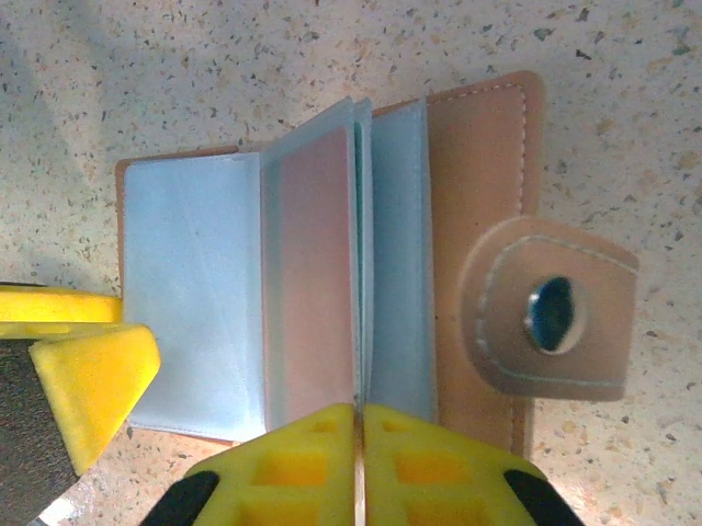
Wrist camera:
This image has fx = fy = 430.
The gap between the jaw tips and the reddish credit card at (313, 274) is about 4.2 cm.
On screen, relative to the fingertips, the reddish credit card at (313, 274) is higher.
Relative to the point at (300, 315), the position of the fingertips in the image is lower.
